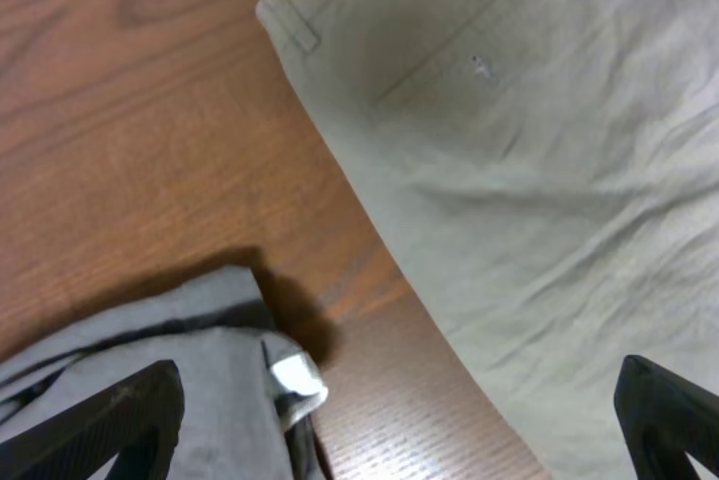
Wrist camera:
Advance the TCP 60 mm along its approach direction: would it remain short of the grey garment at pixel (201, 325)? Yes.
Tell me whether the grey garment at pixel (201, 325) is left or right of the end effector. Left.
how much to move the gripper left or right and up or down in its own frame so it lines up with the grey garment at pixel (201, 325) Left 124 mm, down 97 mm.
